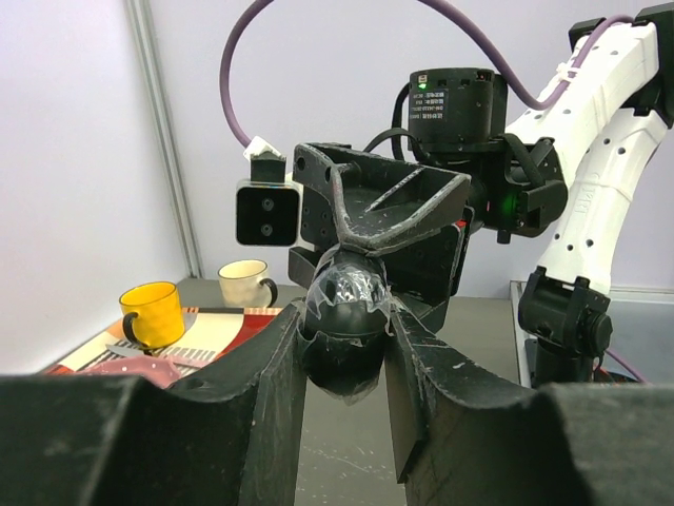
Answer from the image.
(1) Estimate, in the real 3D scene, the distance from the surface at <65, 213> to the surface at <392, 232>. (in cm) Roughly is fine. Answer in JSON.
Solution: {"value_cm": 75}
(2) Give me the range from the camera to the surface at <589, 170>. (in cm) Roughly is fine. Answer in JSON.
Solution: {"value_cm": 44}
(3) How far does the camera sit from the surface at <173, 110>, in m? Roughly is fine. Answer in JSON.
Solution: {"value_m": 0.89}
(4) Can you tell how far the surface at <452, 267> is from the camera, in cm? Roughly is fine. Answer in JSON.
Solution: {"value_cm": 20}
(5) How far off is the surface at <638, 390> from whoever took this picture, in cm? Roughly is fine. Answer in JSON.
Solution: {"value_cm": 3}
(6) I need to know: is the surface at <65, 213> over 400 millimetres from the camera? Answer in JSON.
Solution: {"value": true}
